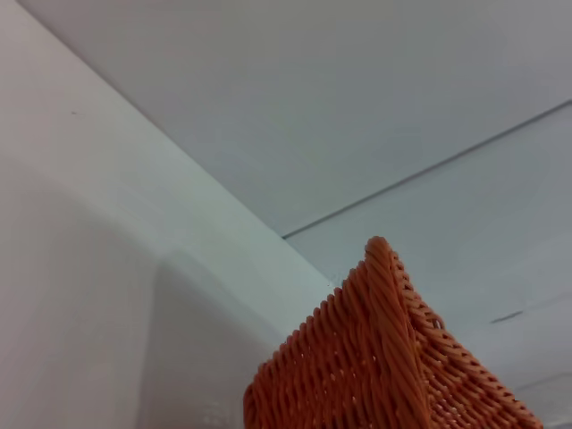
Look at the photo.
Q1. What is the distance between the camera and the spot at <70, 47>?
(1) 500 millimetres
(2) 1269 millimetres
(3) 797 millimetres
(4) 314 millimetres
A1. (4)

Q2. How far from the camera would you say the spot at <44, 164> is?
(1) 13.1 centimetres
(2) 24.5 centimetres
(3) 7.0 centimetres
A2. (2)

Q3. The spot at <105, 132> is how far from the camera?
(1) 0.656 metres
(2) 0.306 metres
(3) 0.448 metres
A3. (2)

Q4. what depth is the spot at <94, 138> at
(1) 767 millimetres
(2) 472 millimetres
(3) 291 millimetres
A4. (3)

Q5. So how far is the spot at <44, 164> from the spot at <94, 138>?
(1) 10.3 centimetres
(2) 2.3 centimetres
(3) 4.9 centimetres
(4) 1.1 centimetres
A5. (3)

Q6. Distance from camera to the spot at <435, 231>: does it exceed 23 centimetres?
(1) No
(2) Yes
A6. (2)

